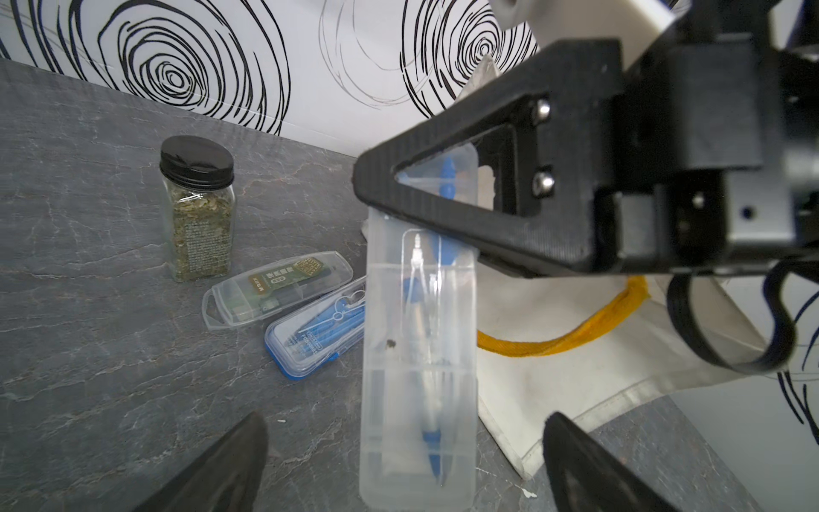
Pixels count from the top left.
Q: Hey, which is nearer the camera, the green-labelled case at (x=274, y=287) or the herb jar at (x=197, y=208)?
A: The nearer one is the herb jar.
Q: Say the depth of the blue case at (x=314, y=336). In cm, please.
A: Close to 24.7 cm.
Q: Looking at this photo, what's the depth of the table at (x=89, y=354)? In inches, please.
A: Depth: 7.3 in.
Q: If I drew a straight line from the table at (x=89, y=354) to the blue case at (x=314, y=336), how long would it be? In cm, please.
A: It comes to 14.0 cm.
